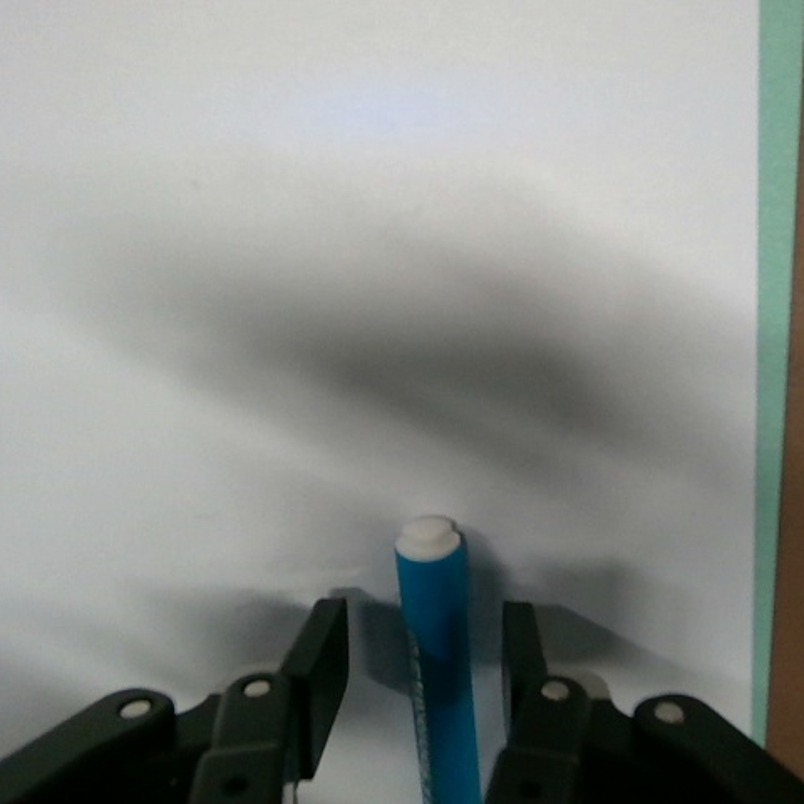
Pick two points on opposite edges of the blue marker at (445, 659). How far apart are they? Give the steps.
True size ≈ 1.4 cm
Edge pixels: (413, 662), (472, 658)
Size in the image = sqrt((472 - 413)^2 + (662 - 658)^2) = 59 px
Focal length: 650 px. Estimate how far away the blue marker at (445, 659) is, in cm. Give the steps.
Distance from the camera = focal length * true size / size in the image = 650 * 1.4 / 59 = 15.4 cm
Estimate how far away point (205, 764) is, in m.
0.092
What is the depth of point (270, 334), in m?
0.152
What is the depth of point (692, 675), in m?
0.168
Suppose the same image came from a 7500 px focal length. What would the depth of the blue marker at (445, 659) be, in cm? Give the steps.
Distance from the camera = focal length * true size / size in the image = 7500 * 1.4 / 59 = 178.0 cm
